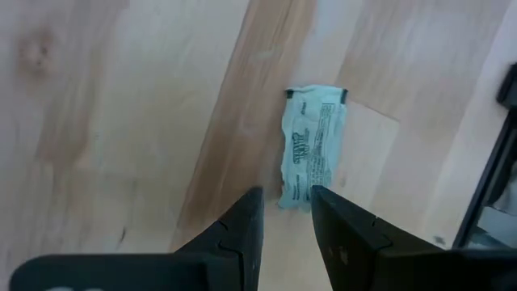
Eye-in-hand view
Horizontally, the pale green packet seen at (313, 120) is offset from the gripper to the right.
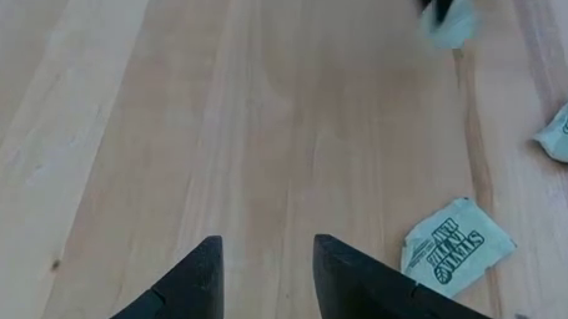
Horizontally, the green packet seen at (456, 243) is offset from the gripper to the right.
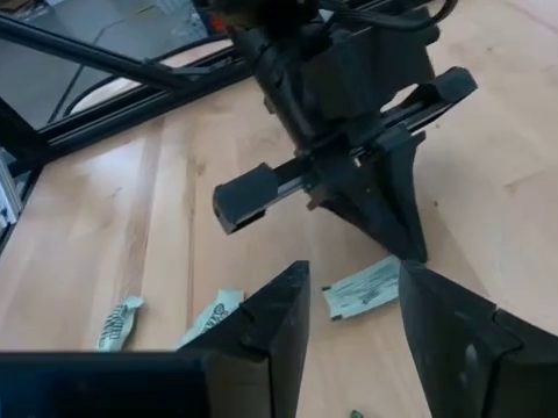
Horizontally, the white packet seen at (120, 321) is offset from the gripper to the left.
